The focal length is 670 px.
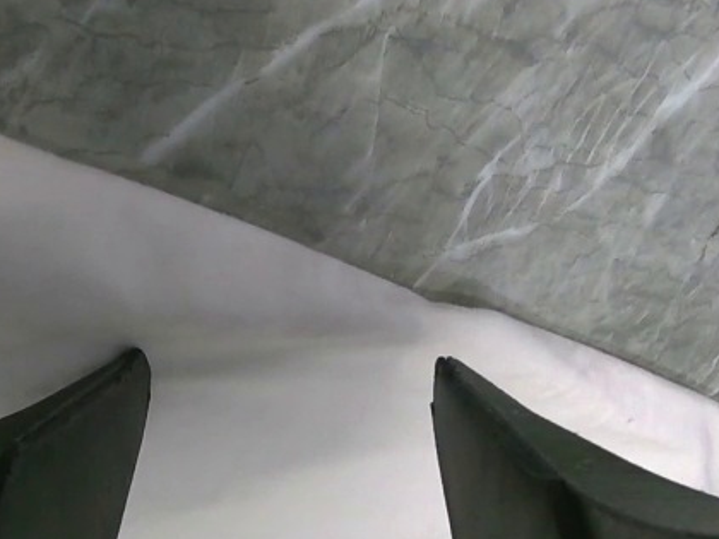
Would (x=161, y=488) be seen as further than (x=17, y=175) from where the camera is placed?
Yes

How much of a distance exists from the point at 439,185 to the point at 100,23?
3.40 inches

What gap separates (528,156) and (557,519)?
11.9 cm

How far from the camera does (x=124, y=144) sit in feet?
0.408

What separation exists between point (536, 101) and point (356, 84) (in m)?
0.051

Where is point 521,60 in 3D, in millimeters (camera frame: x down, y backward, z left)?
(-49, -161, -38)

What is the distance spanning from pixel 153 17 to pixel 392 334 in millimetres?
101

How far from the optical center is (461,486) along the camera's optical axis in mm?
121

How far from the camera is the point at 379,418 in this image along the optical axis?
0.653ft

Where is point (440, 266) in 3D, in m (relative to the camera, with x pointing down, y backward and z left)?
(-0.001, -0.180, -0.021)

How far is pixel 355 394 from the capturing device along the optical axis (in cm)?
18.9

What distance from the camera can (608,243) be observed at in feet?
0.690

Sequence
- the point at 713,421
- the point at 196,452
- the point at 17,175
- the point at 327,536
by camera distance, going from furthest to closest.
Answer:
the point at 713,421
the point at 327,536
the point at 196,452
the point at 17,175

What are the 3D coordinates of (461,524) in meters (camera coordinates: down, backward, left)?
(0.046, -0.120, -0.018)

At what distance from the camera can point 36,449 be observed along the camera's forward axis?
0.091m

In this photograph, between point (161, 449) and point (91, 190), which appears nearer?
point (91, 190)

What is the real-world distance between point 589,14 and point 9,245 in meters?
0.140

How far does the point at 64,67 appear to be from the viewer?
4.47 inches

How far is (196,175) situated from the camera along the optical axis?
0.135m

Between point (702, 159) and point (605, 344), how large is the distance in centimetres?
6.7

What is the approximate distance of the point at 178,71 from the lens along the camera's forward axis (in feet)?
0.405

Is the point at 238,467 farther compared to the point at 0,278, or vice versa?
the point at 238,467

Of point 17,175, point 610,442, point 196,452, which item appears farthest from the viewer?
point 610,442
